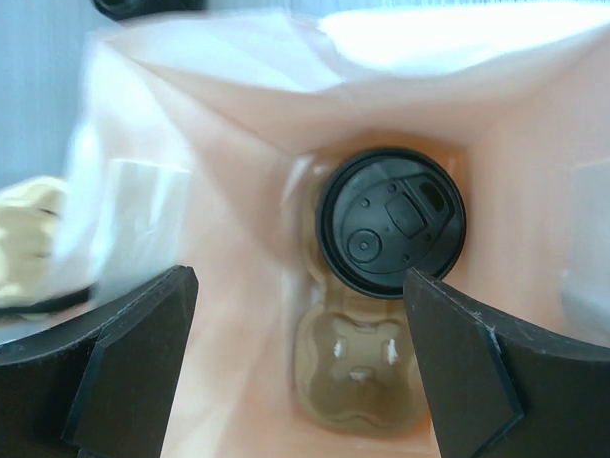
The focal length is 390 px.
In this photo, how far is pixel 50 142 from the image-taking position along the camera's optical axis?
41.5 centimetres

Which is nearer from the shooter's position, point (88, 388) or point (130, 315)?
point (88, 388)

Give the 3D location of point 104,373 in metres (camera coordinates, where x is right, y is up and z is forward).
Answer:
(-0.042, -0.030, 0.082)

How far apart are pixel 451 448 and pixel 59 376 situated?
0.095 m

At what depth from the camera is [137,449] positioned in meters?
0.099

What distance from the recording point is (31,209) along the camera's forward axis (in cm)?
31.6

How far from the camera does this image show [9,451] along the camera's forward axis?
0.198 ft

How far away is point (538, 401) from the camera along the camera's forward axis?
65 mm

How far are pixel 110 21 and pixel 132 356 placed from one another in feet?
1.348

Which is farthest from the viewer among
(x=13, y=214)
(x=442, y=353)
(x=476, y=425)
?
(x=13, y=214)

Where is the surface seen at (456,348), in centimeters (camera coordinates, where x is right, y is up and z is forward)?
(3.9, -3.1, 10.0)

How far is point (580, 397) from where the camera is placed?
0.055m

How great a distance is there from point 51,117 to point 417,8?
1.243ft

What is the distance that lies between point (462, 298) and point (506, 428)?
3.9cm

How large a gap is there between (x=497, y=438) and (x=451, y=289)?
4.6cm

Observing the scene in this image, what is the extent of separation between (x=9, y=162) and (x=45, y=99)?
0.082m

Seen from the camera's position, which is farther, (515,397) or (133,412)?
(133,412)

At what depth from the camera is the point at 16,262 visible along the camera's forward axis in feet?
1.057

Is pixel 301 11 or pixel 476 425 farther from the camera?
pixel 301 11

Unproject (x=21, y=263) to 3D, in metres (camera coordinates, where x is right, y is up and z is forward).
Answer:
(-0.236, -0.029, 0.325)

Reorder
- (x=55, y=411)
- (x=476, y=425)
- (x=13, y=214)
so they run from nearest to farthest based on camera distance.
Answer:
(x=55, y=411) < (x=476, y=425) < (x=13, y=214)

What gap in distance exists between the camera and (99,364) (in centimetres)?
8.0

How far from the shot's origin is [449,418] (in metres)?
0.104
